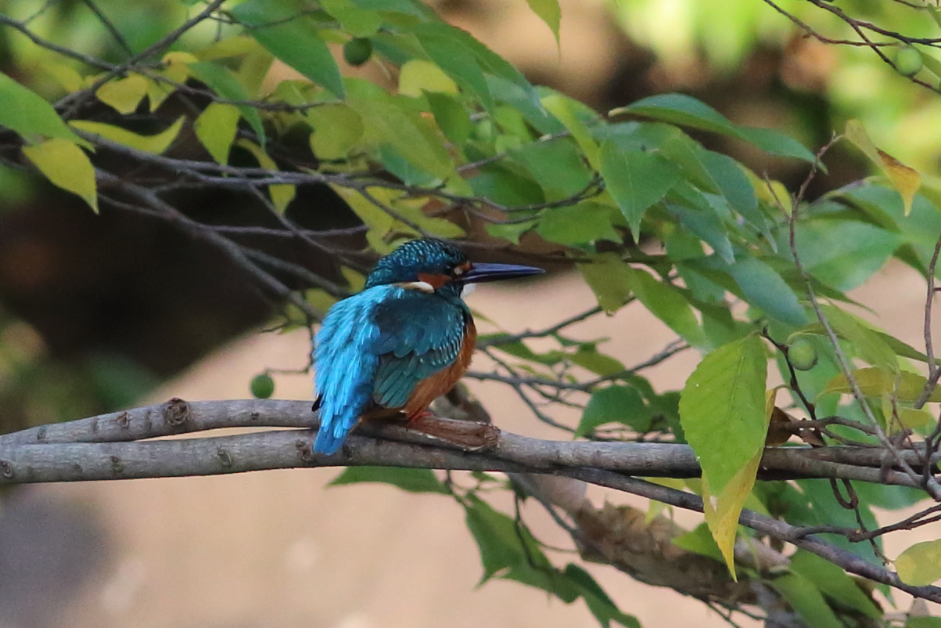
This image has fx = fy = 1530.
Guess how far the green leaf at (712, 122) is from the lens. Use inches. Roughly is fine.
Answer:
Maybe 21 inches.
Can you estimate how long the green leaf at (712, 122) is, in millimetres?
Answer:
I make the green leaf at (712, 122) about 75 millimetres.
